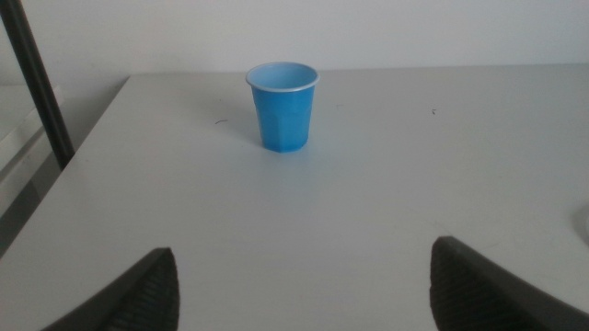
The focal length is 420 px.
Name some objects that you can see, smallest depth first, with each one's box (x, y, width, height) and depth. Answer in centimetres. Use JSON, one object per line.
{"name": "black metal pole", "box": [0, 0, 75, 169], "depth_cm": 36.7}
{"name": "blue paper cup", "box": [246, 63, 73, 90], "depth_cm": 39.1}

